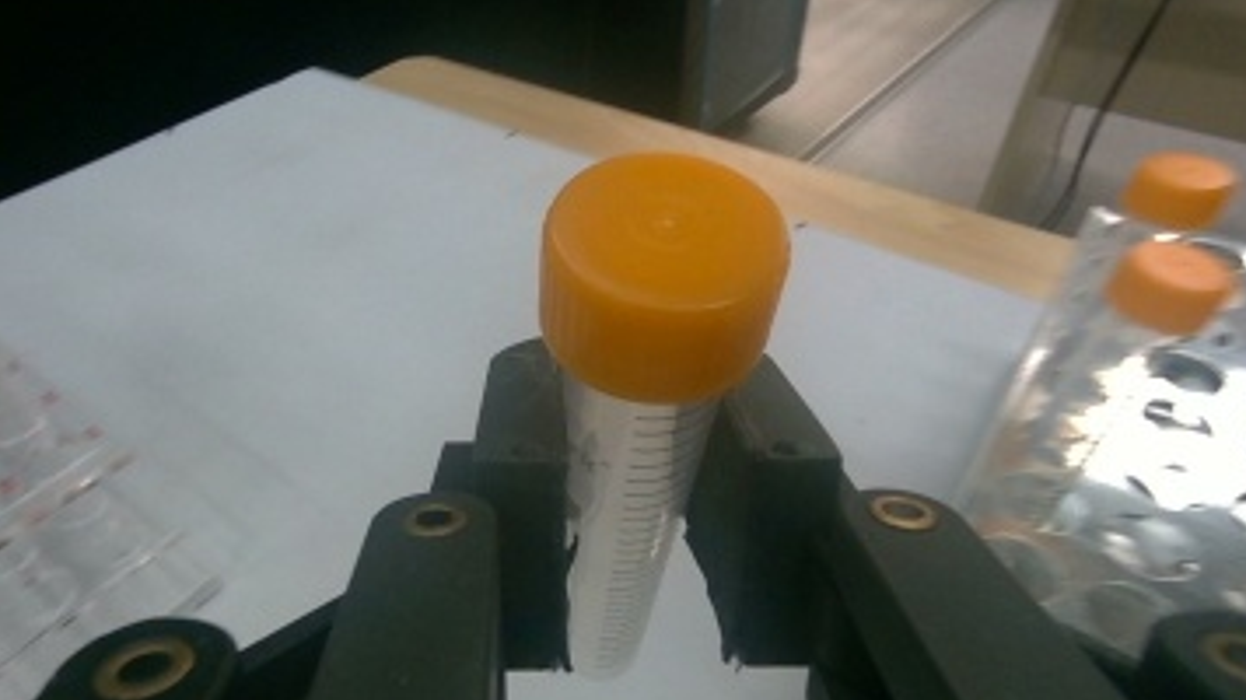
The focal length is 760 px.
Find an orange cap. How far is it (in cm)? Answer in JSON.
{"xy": [1170, 285], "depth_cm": 15.5}
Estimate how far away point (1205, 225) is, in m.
0.185
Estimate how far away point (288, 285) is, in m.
0.383
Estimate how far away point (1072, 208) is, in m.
1.582
